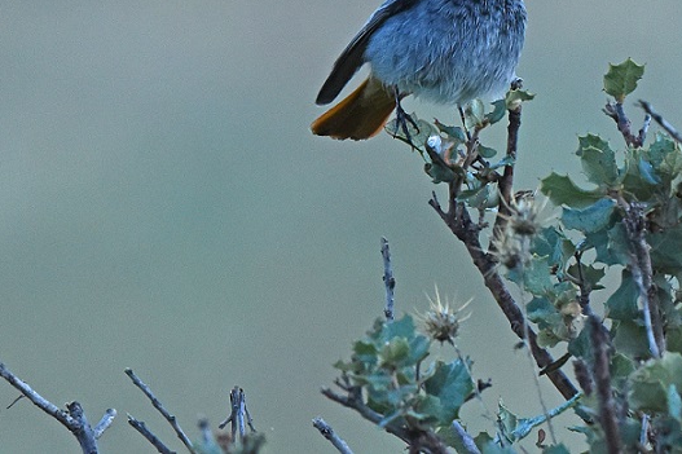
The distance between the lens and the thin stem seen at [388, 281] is 1058 mm.
